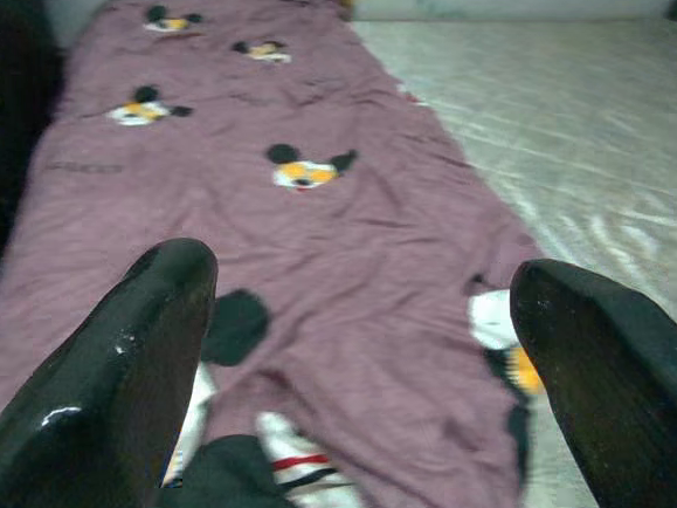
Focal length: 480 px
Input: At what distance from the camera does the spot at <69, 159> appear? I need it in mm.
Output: Maybe 696mm.
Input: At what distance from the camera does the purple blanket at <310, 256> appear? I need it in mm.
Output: Maybe 549mm.
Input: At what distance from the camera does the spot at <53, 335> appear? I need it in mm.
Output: Maybe 452mm.
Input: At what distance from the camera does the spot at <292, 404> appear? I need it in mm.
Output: Maybe 366mm.
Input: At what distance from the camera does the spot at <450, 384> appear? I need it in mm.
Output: Maybe 396mm.
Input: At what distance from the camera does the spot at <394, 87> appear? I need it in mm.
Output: Maybe 911mm.
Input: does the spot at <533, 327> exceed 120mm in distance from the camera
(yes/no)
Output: No.
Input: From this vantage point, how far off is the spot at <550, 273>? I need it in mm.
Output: Maybe 90mm.
